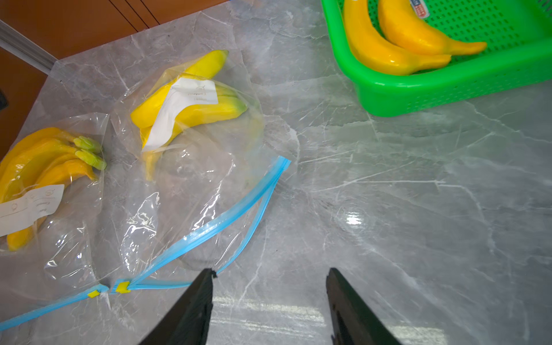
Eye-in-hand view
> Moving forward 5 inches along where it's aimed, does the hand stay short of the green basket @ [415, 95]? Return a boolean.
false
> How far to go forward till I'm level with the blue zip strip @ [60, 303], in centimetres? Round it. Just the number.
11
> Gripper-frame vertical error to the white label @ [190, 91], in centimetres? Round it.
up: 6
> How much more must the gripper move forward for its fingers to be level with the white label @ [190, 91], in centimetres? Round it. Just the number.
18
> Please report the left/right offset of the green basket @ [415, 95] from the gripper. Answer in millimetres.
right: 114
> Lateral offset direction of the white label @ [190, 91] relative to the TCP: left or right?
left
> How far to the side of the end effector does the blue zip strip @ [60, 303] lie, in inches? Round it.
left: 13
